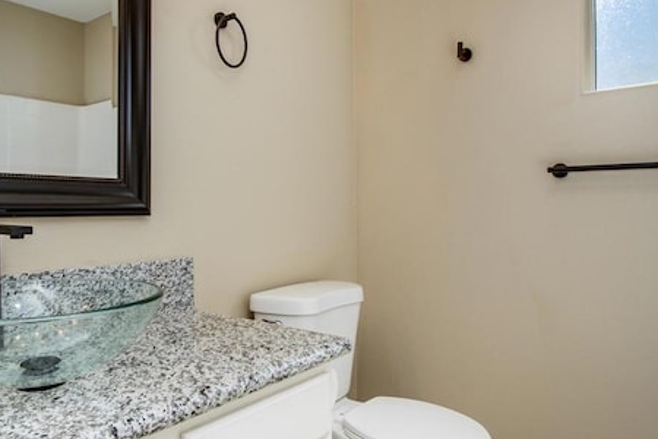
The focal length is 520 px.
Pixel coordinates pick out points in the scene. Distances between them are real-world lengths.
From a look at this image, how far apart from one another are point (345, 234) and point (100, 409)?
156 cm

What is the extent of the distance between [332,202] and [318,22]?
73cm

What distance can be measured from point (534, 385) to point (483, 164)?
790 mm

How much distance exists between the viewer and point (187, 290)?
145 centimetres

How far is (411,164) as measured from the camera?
83.3 inches

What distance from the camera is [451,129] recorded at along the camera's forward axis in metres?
2.02

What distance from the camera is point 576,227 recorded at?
1.78 meters

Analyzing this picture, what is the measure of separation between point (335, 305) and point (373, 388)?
25.8 inches

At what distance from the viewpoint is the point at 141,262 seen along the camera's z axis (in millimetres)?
1350

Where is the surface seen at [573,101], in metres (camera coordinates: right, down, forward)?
(0.80, -0.39, 1.77)

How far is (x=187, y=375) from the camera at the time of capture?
34.7 inches

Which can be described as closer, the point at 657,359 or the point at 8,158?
the point at 8,158

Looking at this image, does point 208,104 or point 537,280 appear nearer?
point 208,104

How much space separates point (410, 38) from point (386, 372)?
53.9 inches

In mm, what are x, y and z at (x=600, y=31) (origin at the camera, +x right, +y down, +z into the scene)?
(914, -639, 1818)

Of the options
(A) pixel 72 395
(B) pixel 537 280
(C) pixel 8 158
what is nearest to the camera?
(A) pixel 72 395

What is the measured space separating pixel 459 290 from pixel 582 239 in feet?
1.51

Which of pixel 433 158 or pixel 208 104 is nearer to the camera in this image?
pixel 208 104

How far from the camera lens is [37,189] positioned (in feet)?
3.68

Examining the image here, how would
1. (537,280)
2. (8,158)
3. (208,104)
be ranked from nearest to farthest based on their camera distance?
(8,158) → (208,104) → (537,280)

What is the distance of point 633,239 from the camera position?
5.55 feet

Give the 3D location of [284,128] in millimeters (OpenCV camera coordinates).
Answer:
(-167, -336, 1881)

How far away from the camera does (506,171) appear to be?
1.91 meters
